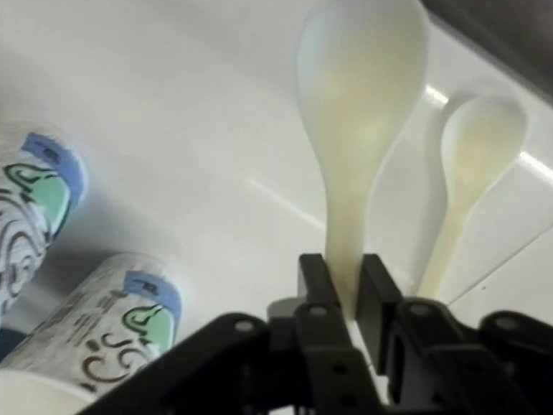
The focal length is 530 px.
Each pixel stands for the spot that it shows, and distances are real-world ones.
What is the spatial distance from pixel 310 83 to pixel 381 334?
0.246 ft

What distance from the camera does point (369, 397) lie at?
0.296 ft

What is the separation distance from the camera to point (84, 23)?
253 millimetres

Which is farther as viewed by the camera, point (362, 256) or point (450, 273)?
point (450, 273)

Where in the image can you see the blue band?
[67, 165]

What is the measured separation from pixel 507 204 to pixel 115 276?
210 millimetres

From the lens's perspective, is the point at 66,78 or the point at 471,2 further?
the point at 471,2

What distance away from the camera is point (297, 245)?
299mm

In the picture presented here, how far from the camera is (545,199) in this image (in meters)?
0.27

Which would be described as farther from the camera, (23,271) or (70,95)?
(70,95)

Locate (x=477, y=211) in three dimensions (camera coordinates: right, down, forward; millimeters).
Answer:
(102, 2, 275)

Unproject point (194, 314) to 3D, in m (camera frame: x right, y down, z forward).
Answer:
(-0.053, 0.069, 0.335)

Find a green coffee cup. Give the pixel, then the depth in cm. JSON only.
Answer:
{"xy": [50, 195], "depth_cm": 24.8}

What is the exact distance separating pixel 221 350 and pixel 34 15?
0.22m

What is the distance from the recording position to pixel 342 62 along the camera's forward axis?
0.15 metres

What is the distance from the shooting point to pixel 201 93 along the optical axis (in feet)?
0.86

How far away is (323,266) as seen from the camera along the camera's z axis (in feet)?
0.51

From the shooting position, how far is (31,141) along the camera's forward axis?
25.7 centimetres

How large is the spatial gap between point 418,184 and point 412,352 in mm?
167
